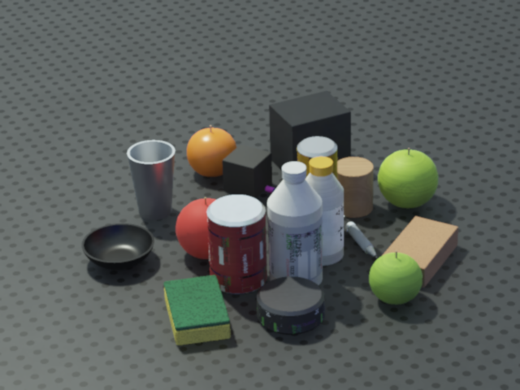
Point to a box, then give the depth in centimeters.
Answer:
(307, 123), 224.9 centimeters

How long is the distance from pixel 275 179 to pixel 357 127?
0.648 ft

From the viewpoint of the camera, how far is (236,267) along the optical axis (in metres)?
2.022

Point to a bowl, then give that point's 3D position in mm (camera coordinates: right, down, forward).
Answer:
(118, 245), at (-190, 68, 2146)

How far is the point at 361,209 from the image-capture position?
2.195 metres

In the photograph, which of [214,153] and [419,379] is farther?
[214,153]

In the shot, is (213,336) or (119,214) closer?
(213,336)

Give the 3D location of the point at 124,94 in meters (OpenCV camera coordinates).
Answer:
(-0.215, -0.159, 2.539)

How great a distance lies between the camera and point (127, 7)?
2.827 metres

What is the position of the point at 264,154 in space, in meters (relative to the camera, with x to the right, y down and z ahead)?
(0.006, -0.057, 2.256)

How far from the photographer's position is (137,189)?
2189 mm

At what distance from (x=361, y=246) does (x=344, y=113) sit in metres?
0.236

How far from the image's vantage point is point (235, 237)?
1.998m

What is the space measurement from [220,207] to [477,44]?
2.646 ft

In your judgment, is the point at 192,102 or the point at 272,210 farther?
the point at 192,102

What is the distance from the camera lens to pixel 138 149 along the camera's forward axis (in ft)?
7.226

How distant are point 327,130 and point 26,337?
1.809ft

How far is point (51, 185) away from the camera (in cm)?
229.9

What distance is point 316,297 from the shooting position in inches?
77.79
